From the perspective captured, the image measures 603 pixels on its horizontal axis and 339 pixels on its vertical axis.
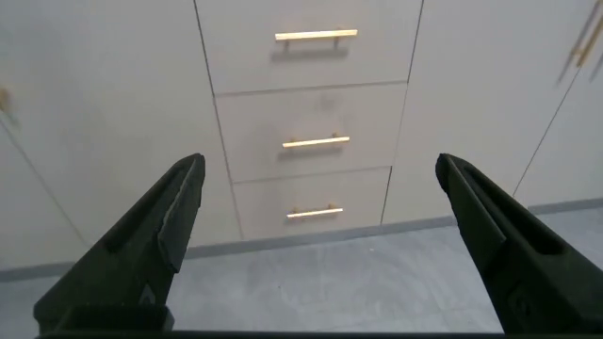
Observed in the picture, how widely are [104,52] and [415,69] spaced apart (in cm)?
60.2

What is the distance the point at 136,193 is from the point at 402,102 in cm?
66.5

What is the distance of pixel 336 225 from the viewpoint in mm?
944

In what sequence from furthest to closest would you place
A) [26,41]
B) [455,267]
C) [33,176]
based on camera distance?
[455,267] → [33,176] → [26,41]

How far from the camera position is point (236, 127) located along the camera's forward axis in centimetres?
67.5

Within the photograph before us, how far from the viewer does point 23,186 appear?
69.0cm

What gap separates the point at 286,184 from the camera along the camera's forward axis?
799 millimetres

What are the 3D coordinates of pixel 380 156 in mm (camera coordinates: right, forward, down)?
(205, 791, -30)

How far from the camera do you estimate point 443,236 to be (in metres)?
0.989

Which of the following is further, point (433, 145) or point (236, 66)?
point (433, 145)

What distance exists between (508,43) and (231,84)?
1.931ft

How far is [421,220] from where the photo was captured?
1.015 meters

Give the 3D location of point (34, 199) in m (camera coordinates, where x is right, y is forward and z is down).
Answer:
(-0.618, 0.716, 0.071)

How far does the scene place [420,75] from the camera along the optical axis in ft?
2.186

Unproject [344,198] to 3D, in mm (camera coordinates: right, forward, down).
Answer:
(124, 864, 83)

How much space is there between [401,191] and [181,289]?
68.2 centimetres

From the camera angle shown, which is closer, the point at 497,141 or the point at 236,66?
the point at 236,66

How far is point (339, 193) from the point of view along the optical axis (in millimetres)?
848

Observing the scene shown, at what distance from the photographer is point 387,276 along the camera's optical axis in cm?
88.0

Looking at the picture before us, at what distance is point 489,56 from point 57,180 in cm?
99.2

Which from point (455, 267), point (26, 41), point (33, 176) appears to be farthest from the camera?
point (455, 267)

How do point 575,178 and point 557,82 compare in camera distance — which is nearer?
point 557,82

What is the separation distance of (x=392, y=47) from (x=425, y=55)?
0.259ft
